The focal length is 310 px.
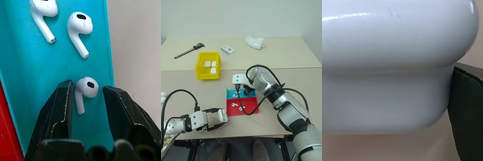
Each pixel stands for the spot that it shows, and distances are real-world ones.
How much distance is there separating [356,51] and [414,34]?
0.045ft

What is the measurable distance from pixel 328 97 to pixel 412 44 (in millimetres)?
28

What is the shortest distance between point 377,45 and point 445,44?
0.015m

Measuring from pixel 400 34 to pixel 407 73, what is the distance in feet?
0.052

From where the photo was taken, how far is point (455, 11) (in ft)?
0.237

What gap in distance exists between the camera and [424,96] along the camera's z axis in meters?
0.087

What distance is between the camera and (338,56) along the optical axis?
0.228 ft

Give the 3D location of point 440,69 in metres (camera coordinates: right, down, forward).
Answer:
(0.010, -0.003, 0.086)

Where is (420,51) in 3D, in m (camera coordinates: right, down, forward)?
(0.004, -0.007, 0.072)

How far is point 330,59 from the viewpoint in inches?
2.74

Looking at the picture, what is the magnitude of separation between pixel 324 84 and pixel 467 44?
1.48 inches

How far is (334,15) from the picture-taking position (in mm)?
67

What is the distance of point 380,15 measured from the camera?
0.225 feet

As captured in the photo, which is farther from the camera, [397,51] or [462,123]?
[462,123]

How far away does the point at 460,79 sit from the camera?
9.3 cm

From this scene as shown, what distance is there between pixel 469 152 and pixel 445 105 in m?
0.015

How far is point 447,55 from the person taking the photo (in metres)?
0.074

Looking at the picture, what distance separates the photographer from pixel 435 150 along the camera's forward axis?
11.3 cm

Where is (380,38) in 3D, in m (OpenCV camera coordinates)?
(-0.005, -0.010, 0.069)
